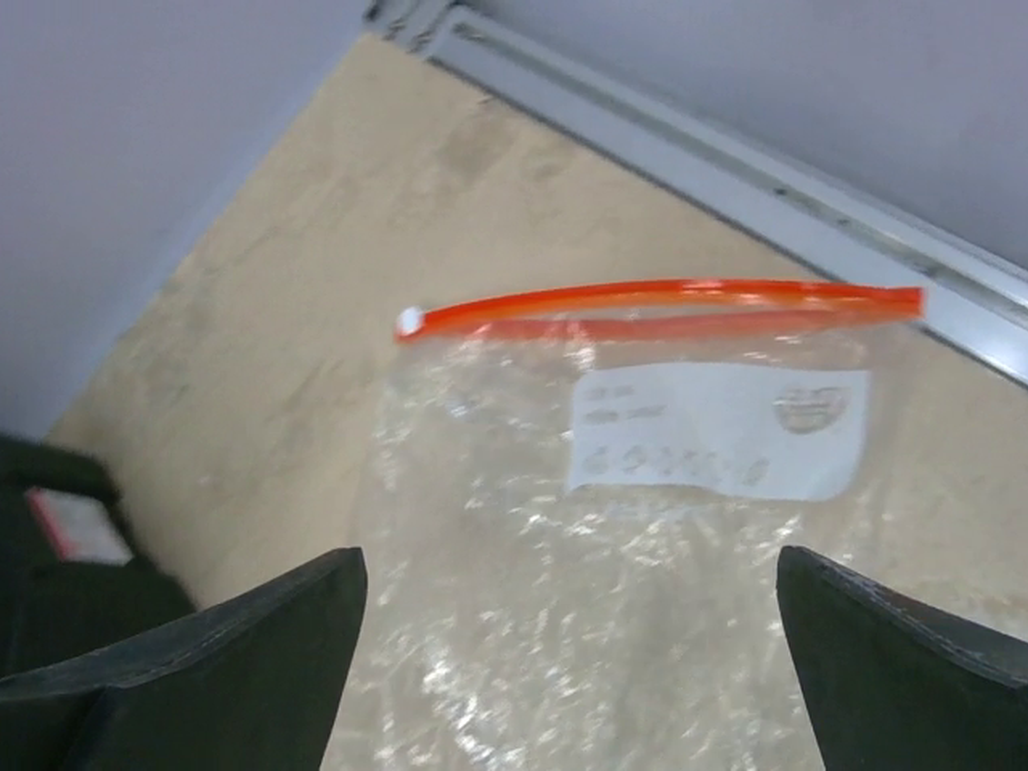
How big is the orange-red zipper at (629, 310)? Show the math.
Real span ≈ 25.7 cm
Edges: (398, 320), (923, 298)
Apparent span = √((923 - 398)² + (320 - 298)²) = 525 px
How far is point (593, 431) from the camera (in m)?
0.334
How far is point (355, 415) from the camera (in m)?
0.387
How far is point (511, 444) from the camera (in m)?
0.348
